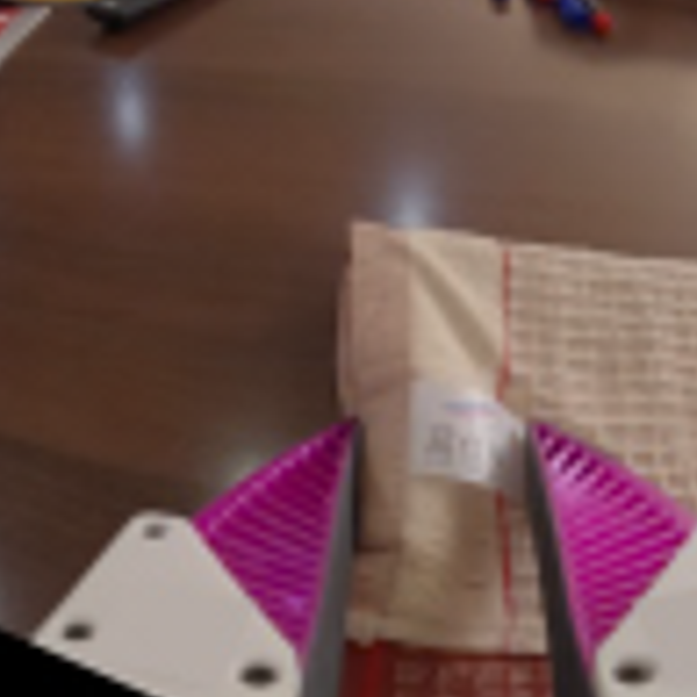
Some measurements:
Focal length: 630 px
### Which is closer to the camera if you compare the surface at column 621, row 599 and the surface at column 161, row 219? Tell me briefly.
Looks like the surface at column 621, row 599.

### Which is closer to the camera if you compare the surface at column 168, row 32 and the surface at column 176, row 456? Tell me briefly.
Looks like the surface at column 176, row 456.

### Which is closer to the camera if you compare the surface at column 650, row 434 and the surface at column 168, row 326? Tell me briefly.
Looks like the surface at column 650, row 434.

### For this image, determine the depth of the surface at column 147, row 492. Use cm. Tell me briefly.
About 20.0 cm.

